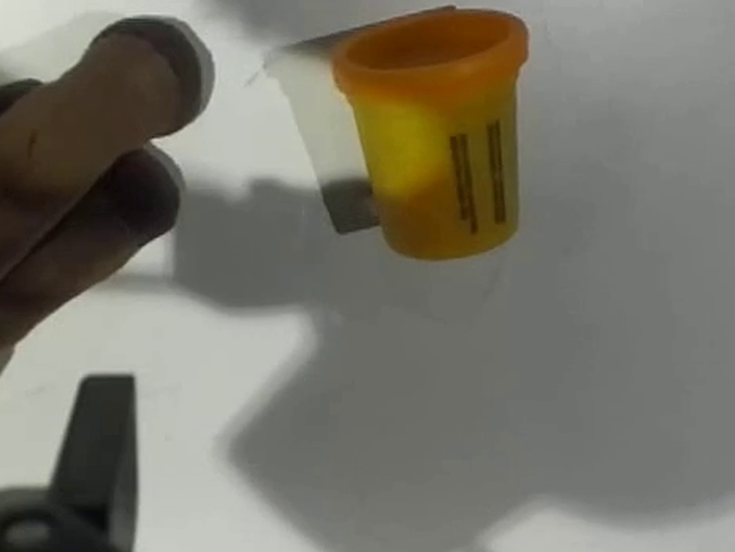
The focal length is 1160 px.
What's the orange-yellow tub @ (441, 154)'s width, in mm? 40 mm.
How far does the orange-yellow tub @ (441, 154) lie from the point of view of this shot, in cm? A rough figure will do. 30 cm.
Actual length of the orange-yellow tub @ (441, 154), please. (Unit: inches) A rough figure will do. 3 in.
